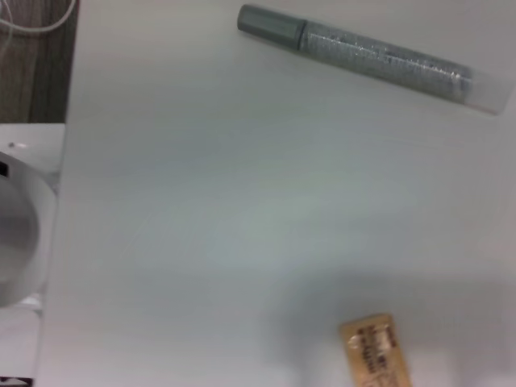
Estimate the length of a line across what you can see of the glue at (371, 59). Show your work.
Actual size: about 1.6 cm
Edge pixels: (367, 75), (377, 40)
Size in the image = sqrt((377 - 367)^2 + (75 - 40)^2) = 36 px
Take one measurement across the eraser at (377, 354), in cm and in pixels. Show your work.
Actual size: about 2.2 cm
Edge pixels: (349, 362), (400, 348)
Size in the image = sqrt((400 - 349)^2 + (362 - 348)^2) = 53 px
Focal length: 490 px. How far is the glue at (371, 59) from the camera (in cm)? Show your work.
Depth = focal length * actual size / size in the image = 490 * 1.6 / 36 = 21.8 cm
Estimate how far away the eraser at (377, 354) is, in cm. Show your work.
Depth = focal length * actual size / size in the image = 490 * 2.2 / 53 = 20.3 cm
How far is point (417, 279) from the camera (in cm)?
21.4
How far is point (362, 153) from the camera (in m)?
0.23
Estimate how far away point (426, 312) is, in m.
0.21
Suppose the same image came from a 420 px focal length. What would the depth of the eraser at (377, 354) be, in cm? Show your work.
Depth = focal length * actual size / size in the image = 420 * 2.2 / 53 = 17.4 cm
